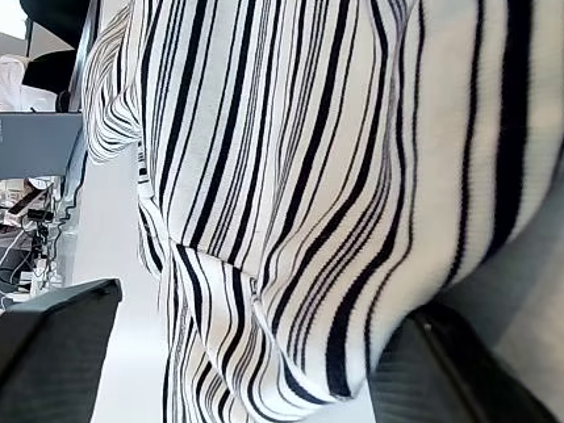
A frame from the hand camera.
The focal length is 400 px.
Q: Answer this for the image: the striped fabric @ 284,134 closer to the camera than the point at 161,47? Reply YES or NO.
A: YES.
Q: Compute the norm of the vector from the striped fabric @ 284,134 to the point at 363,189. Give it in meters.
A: 0.045 meters
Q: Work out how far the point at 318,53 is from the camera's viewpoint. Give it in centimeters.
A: 12.5 centimeters.
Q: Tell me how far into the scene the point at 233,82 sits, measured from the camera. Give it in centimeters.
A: Depth: 16.0 centimeters.
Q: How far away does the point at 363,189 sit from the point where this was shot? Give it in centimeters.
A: Depth: 9.3 centimeters.
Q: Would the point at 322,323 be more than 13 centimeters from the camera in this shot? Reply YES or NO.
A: NO.
